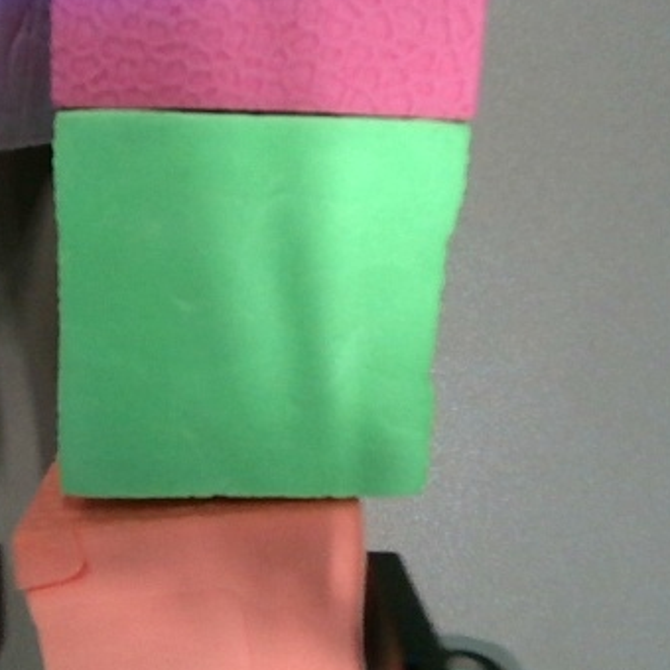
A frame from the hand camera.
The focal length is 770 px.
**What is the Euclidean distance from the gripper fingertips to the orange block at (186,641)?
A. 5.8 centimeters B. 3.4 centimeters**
B

